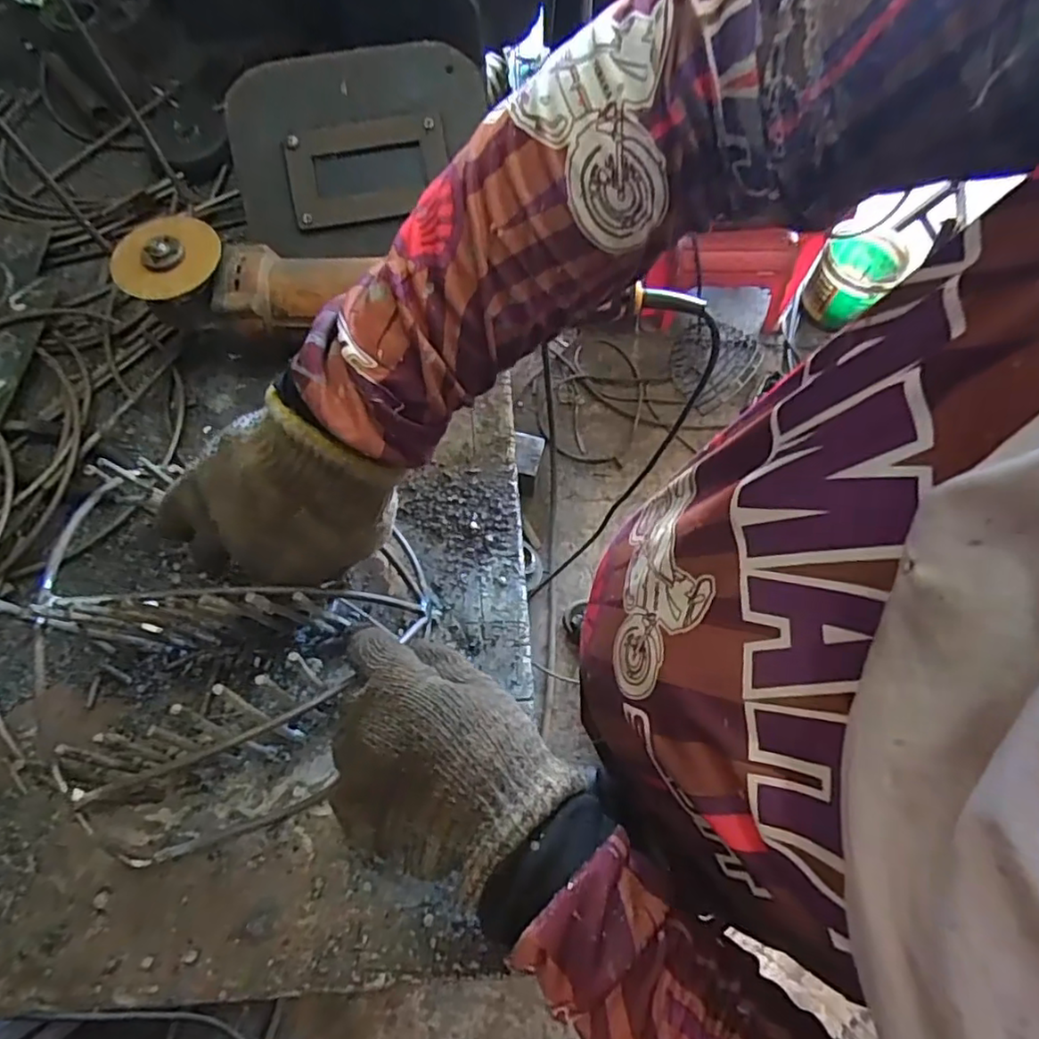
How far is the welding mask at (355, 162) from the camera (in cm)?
52.7
